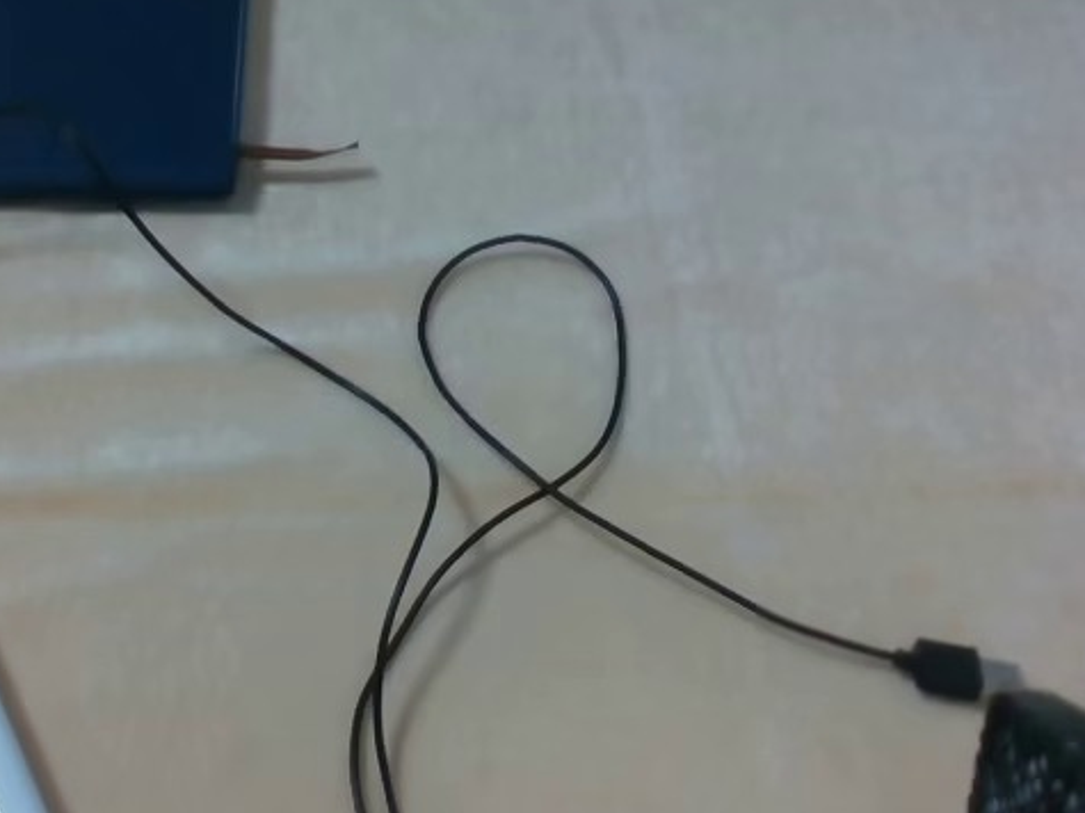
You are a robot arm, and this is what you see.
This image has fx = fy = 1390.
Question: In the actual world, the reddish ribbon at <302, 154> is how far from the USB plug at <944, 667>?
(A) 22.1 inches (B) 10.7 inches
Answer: B

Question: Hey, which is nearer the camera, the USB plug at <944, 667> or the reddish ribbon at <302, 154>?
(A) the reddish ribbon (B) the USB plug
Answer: B

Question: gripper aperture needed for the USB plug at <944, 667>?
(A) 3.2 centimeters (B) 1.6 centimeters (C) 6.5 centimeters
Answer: B

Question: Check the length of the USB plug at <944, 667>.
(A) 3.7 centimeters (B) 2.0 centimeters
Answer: A

